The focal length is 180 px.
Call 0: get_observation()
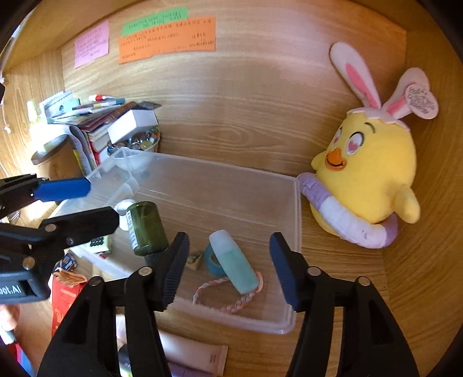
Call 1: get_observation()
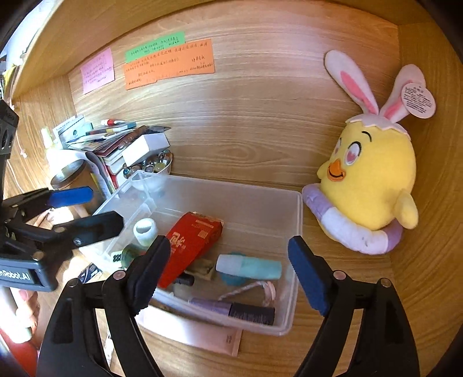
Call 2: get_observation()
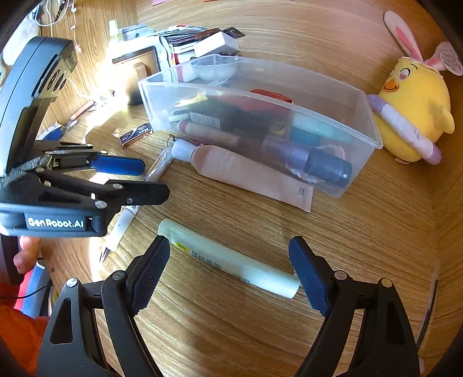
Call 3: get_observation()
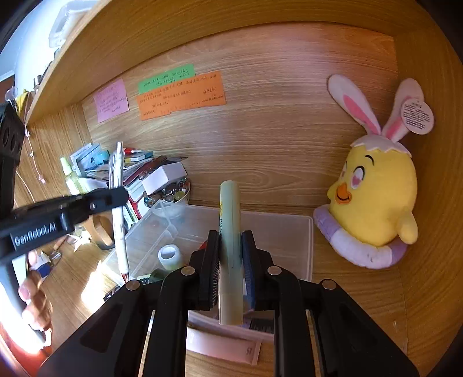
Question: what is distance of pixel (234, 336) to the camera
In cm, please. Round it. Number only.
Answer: 17

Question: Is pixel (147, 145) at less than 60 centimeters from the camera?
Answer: Yes

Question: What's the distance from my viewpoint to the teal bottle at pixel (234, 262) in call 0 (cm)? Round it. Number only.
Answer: 16

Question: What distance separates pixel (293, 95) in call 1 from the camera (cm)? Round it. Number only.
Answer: 24

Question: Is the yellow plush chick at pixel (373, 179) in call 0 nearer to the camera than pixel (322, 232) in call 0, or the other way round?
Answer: yellow plush chick at pixel (373, 179) in call 0

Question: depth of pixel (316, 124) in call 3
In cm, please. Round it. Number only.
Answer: 26

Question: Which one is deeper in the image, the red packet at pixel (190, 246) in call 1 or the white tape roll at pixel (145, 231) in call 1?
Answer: white tape roll

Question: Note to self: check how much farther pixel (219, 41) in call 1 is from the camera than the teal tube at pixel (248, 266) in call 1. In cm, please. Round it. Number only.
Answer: 3

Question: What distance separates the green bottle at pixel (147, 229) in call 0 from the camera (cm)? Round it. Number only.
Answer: 17

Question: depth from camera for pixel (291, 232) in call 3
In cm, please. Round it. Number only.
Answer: 24

